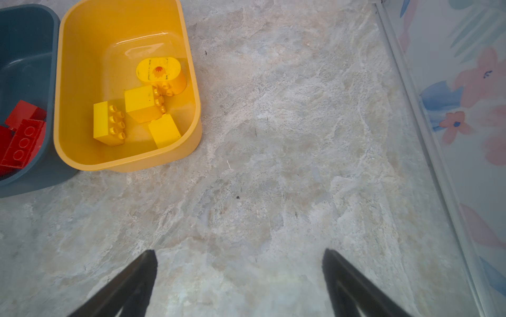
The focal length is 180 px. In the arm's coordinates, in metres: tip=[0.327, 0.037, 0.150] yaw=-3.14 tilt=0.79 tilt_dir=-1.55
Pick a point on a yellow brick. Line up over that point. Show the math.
Yellow brick: at (108, 118)
Spot straight below the gripper: (240, 238)
Offset right in the image ≈ -0.174 m
Offset up in the image ≈ 0.140 m
Image right, in the arm's axes = (cos(yaw), sin(yaw)) = (cos(-3.14), sin(-3.14)) = (-1.000, -0.002)
Image up, in the arm's axes = (-sin(yaw), cos(yaw)) = (0.002, -1.000)
Move = offset right · image right + offset up · image up = -0.174 · (-1.000, -0.002) + 0.140 · (0.002, -1.000) = (0.174, -0.140) m
Target = tip + move = (0.327, 0.037) + (0.174, -0.140) = (0.501, -0.103) m
Length of the move = √(0.174² + (-0.140)²) = 0.223 m
Lined up already (within 0.02 m)? 0.223 ≥ 0.02, so no
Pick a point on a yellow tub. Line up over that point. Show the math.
Yellow tub: at (113, 33)
Spot straight below the gripper: (240, 238)
Offset right in the image ≈ -0.205 m
Offset up in the image ≈ 0.290 m
Image right, in the arm's axes = (cos(yaw), sin(yaw)) = (cos(-3.14), sin(-3.14)) = (-1.000, -0.002)
Image up, in the arm's axes = (-sin(yaw), cos(yaw)) = (0.002, -1.000)
Move = offset right · image right + offset up · image up = -0.205 · (-1.000, -0.002) + 0.290 · (0.002, -1.000) = (0.206, -0.290) m
Target = tip + move = (0.327, 0.037) + (0.206, -0.290) = (0.533, -0.253) m
Length of the move = √(0.206² + (-0.290)²) = 0.356 m
Lined up already (within 0.02 m)? 0.356 ≥ 0.02, so no
